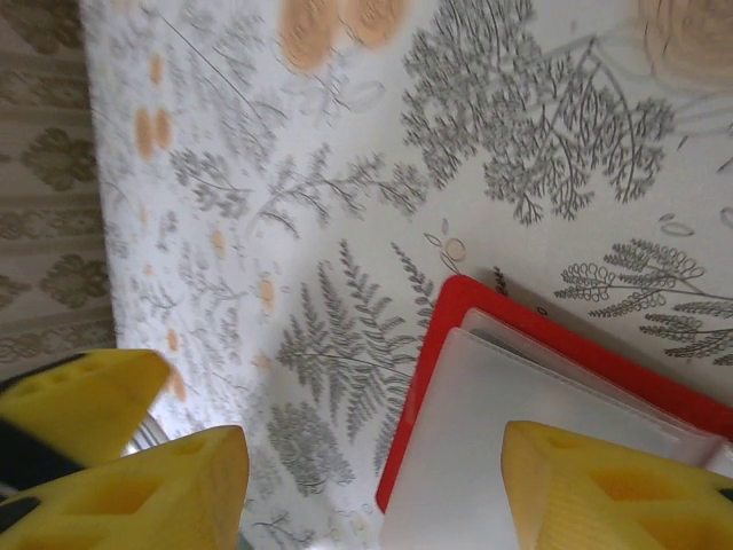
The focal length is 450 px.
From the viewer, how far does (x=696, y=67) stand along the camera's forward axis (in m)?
0.09

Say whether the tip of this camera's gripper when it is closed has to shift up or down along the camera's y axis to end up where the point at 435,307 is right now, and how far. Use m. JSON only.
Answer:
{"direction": "up", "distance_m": 0.025}

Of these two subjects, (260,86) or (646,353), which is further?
(260,86)

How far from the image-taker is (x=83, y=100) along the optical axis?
0.49 meters

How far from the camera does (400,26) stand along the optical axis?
5.84 inches

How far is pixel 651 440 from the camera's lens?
10.3 centimetres

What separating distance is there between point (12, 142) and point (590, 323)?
570mm

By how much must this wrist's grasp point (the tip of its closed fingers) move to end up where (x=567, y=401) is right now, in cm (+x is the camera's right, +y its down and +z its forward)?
(5.0, -0.3, 2.2)

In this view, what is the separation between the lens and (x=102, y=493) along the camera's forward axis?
0.226 feet

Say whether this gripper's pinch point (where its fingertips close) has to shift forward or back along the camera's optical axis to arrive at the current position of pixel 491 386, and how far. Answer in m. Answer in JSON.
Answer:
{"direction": "forward", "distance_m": 0.037}

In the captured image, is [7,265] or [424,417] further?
[7,265]

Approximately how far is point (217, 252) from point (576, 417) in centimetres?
22.5

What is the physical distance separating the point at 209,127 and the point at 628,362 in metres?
0.24

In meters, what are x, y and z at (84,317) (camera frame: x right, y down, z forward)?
(-0.350, 0.053, 0.543)

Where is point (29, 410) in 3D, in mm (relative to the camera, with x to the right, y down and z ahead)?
(-137, 55, 177)

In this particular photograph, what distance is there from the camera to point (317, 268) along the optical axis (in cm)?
20.2

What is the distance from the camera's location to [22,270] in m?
0.49

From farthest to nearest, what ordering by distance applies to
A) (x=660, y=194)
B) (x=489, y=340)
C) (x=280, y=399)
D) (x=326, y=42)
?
(x=280, y=399), (x=326, y=42), (x=489, y=340), (x=660, y=194)

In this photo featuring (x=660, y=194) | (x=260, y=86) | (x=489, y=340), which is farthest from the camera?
(x=260, y=86)

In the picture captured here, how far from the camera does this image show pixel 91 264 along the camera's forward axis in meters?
0.54

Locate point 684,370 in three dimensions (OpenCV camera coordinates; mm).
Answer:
(74, 22, 103)

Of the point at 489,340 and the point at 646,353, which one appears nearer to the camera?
the point at 646,353

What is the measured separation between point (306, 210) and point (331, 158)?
0.095ft

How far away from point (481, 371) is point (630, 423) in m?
0.04

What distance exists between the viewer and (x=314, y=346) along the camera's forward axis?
214mm

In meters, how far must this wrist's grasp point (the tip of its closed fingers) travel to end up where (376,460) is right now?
0.11
